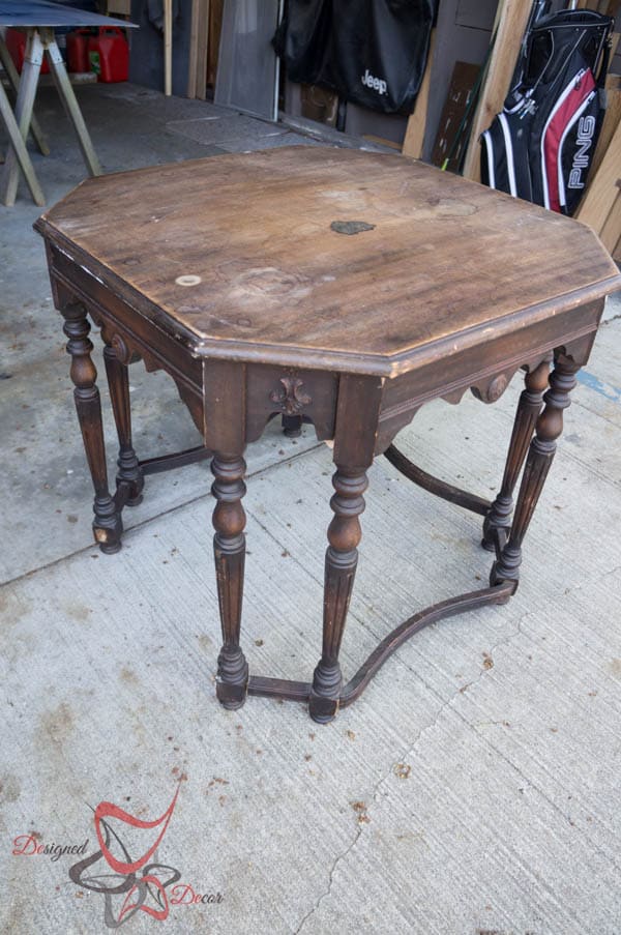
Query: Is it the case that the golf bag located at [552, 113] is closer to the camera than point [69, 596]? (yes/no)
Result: no
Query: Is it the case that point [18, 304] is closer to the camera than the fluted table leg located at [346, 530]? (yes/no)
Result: no
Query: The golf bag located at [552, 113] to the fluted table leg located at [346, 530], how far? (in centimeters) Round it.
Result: 203 centimeters
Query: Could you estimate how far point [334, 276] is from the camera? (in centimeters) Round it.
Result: 156 centimeters
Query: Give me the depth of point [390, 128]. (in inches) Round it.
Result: 175 inches
